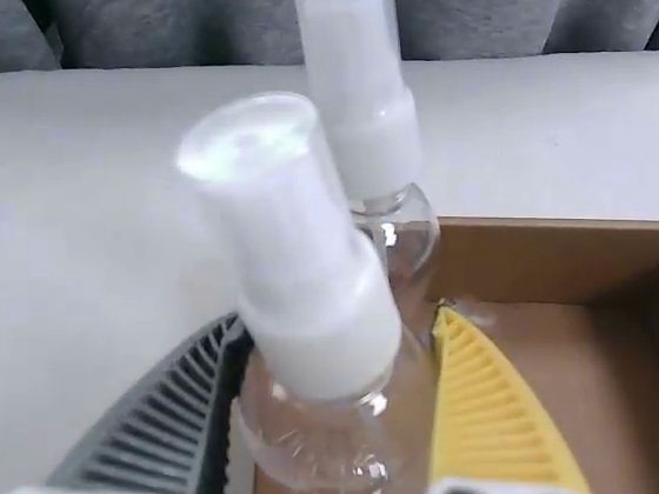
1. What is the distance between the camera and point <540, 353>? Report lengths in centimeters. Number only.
21.8
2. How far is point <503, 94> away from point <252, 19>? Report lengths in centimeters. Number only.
15.8
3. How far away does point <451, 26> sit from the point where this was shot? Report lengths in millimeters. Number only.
312
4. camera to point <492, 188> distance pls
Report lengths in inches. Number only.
11.0
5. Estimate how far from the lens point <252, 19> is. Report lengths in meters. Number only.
0.300
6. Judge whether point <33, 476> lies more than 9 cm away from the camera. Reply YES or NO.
YES
